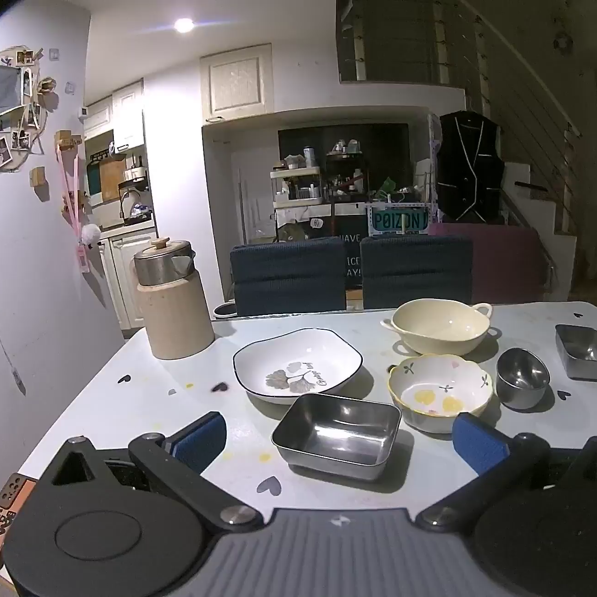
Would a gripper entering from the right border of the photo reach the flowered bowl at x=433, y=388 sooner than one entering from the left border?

yes

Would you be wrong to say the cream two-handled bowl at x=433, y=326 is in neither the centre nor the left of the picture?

no

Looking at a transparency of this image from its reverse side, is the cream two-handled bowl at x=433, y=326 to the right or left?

left

